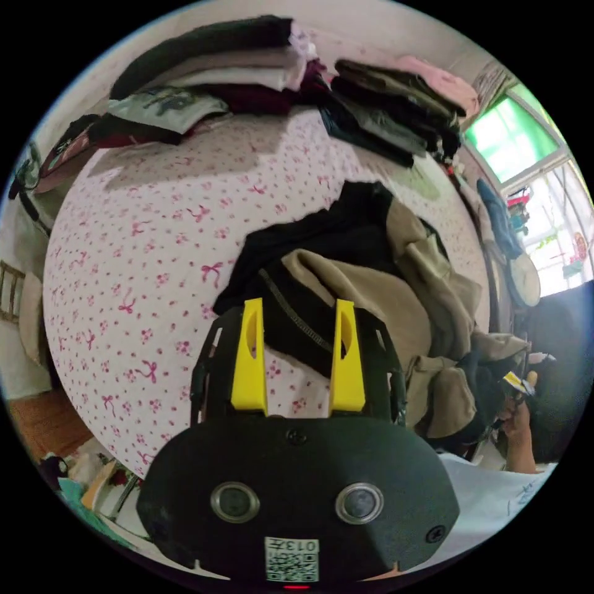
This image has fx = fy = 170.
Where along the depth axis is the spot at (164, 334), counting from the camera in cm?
I'd say 16.3 centimeters.
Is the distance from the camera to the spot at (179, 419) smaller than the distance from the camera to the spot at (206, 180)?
Yes.
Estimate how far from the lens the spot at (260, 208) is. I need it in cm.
Approximately 22.5 centimeters.
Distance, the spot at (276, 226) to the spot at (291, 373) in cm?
About 18.3 centimeters, straight-line.
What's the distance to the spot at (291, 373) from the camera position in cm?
It's 19.2 centimeters away.
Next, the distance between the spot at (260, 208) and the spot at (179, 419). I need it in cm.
The distance is about 29.7 centimeters.
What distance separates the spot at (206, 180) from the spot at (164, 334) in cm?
That's roughly 23.0 centimeters.
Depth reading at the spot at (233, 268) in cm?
20.0 centimeters.
